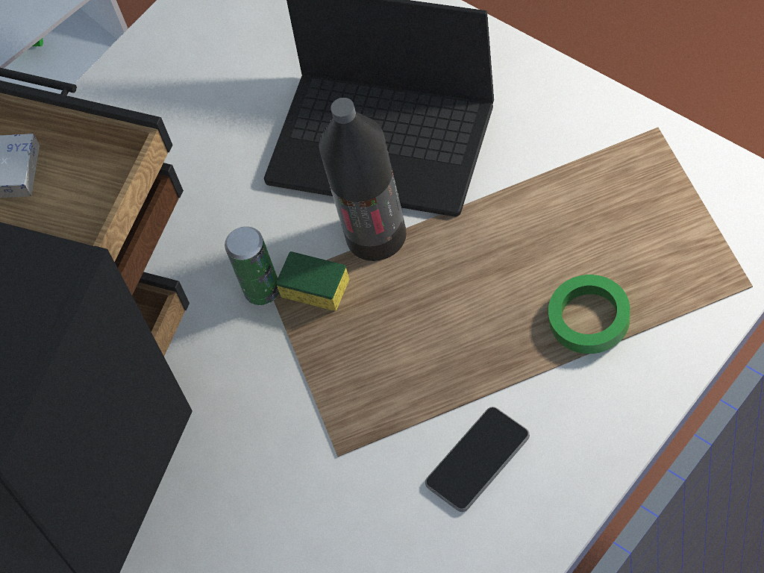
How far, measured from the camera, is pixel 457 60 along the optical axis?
8.209 feet

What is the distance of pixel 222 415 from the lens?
7.775 feet

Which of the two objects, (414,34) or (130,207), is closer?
(130,207)

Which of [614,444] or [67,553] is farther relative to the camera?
[614,444]

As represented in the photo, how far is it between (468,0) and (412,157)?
1.128 meters

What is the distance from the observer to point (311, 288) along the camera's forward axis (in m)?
2.403

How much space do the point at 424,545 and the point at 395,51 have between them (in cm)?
73.8

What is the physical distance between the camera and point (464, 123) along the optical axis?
2541mm

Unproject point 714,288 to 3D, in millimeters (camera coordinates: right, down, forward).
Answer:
(454, 3, 2362)

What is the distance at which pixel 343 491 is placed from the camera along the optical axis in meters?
2.288

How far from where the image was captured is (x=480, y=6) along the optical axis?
3.559 meters

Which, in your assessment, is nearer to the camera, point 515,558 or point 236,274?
point 515,558

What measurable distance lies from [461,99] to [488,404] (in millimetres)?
499

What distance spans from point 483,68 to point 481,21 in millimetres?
95

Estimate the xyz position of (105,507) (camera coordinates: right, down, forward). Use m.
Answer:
(-0.349, 0.279, 2.181)

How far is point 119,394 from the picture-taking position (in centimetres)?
213.8

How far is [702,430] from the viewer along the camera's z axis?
172.0 centimetres
